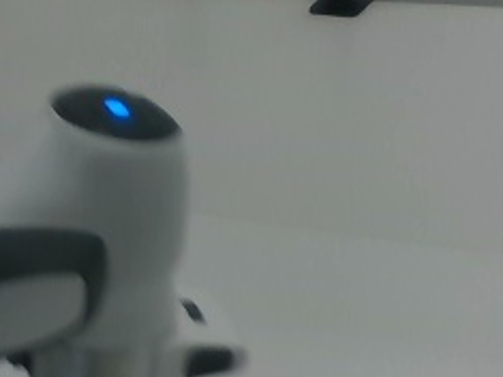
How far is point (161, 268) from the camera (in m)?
0.706
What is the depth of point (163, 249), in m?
0.698
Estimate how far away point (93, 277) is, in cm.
67.4
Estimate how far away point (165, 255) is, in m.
0.703
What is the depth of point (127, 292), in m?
0.703
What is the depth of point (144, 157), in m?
0.659
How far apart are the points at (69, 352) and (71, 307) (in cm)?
6.0
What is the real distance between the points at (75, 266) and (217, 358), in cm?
14.5
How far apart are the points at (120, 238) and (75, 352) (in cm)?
8.0
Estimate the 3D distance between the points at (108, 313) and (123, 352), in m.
0.028
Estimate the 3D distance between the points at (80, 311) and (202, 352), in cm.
11.2
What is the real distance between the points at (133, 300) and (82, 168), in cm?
9.3
